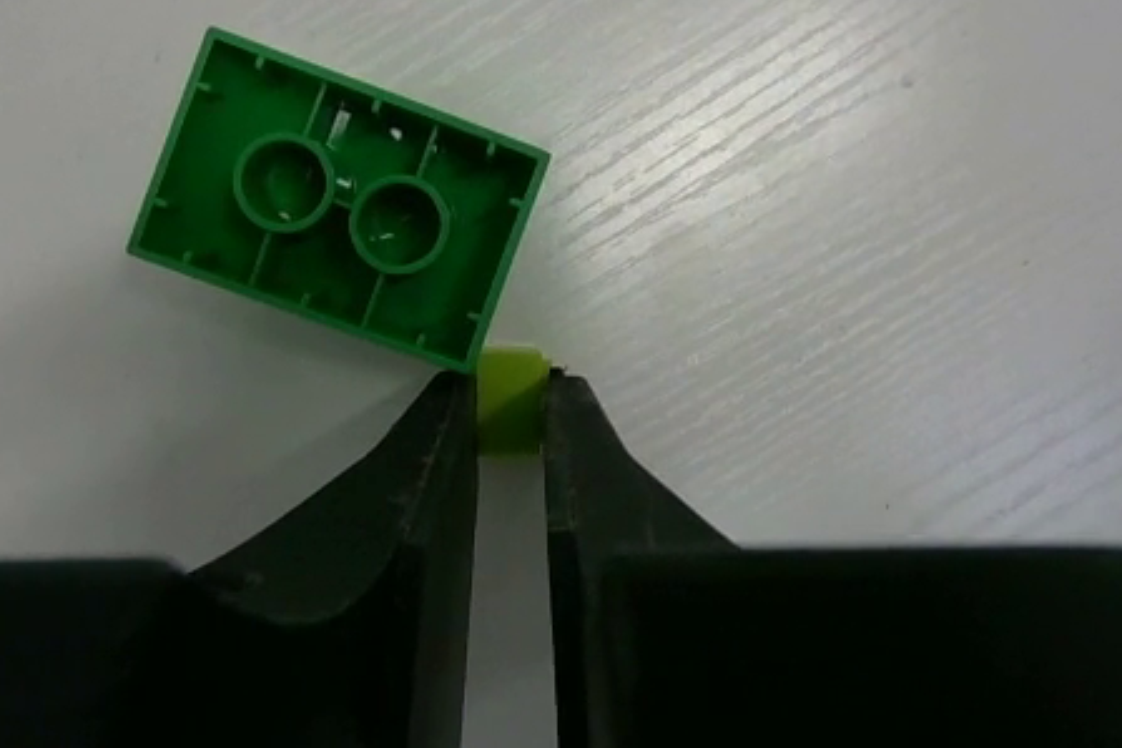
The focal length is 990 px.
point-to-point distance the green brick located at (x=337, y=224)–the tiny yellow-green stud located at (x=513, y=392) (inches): 1.4
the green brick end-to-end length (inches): 1.8
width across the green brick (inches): 1.2
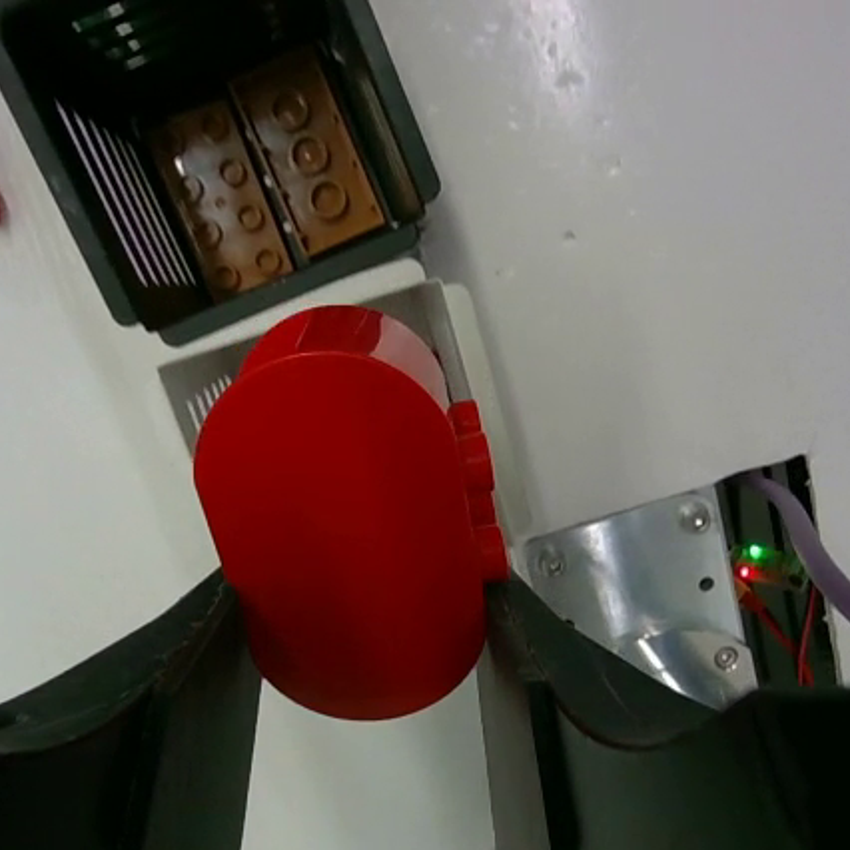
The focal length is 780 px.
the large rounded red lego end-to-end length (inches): 2.8
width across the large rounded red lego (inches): 1.8
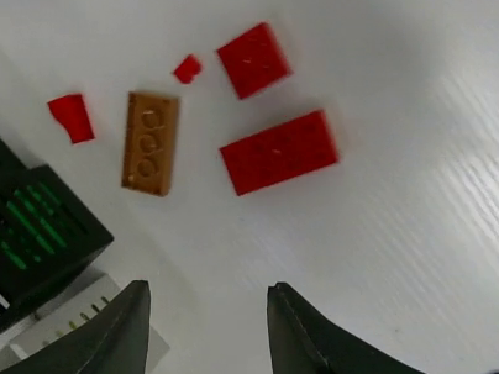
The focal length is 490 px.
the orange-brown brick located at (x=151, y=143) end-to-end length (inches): 2.6
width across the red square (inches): 1.3
